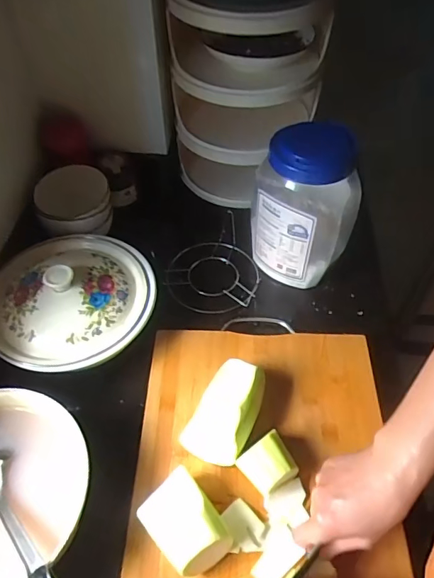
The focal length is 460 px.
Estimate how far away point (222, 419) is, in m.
0.50
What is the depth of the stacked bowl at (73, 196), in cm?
69.7
